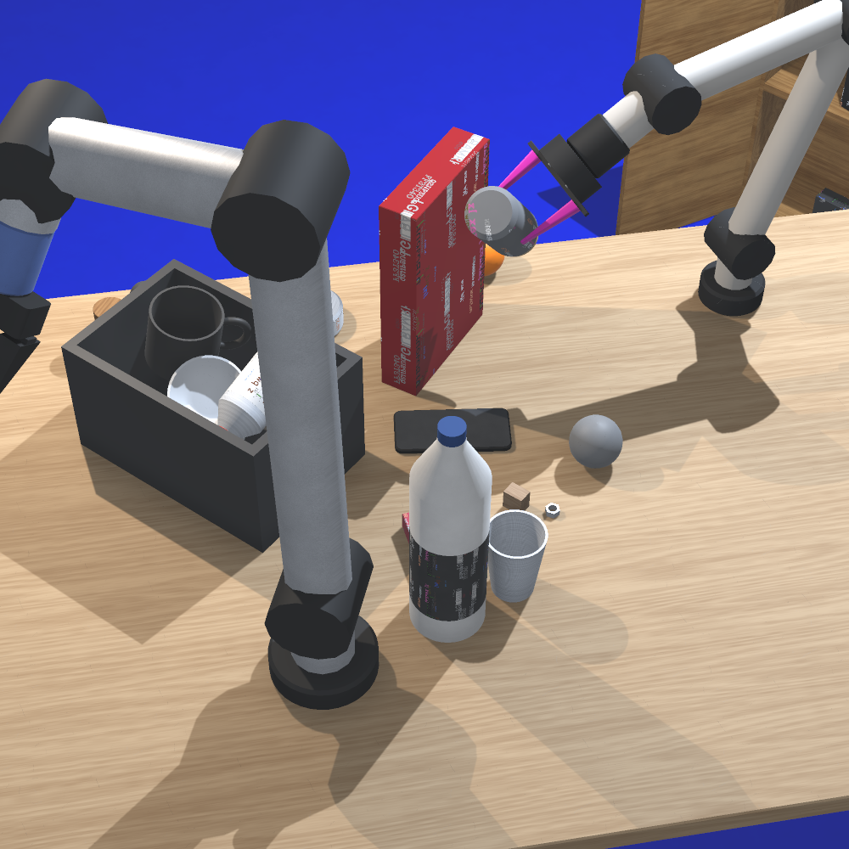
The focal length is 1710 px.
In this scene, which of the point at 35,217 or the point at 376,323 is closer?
the point at 35,217

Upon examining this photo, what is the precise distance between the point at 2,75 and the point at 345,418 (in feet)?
7.991

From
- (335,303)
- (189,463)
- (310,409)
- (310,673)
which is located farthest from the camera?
(335,303)

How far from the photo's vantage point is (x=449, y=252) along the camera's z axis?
2.145m

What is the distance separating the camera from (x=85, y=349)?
6.767 ft

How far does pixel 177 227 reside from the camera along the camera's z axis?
375.8 cm

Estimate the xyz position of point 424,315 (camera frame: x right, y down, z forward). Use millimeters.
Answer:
(-1, -137, 2147)

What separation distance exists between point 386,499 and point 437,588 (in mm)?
243

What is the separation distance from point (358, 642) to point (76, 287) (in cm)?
191.1

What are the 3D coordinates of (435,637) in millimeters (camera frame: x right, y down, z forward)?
(12, 242, 1950)

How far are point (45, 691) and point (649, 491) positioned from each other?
0.763 meters

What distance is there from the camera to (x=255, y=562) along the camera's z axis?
80.04 inches

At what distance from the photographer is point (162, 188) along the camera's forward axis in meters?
1.487

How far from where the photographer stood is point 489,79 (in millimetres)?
4155

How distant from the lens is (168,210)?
1.499m

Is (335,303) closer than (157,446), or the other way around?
(157,446)

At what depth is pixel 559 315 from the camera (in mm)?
2337
